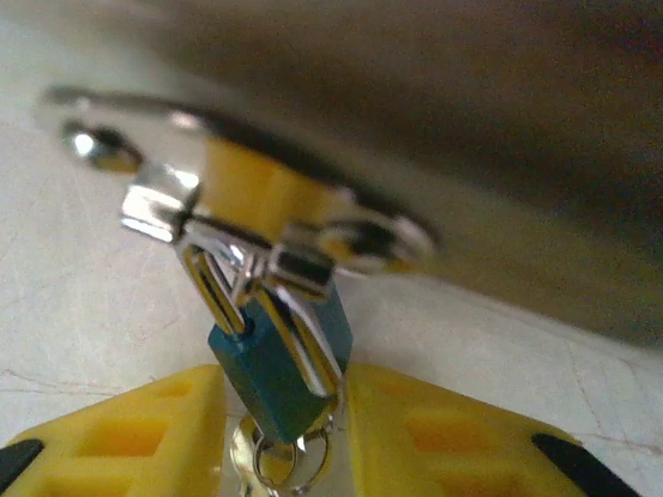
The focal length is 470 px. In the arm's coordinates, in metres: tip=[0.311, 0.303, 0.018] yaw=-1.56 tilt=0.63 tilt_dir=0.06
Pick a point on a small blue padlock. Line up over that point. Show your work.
Small blue padlock: at (279, 371)
Going straight down, the gripper lands at: (283, 388)
Gap right in the image: about 0.000 m
Gap up in the image: about 0.004 m
Image right, in the arm's axes = (cos(yaw), sin(yaw)) = (cos(-1.56), sin(-1.56)) = (0.011, -1.000)
Image up, in the arm's axes = (-sin(yaw), cos(yaw)) = (1.000, 0.011)
Move = gap right * image right + gap up * image up = 0.000 * (0.011, -1.000) + 0.004 * (1.000, 0.011) = (0.004, 0.000) m
New position = tip + move = (0.311, 0.303) + (0.004, 0.000) = (0.315, 0.303) m
Distance to move = sqrt(0.004^2 + 0.000^2) = 0.004 m
Lined up before moving (within 0.02 m)? 0.004 < 0.02, so yes
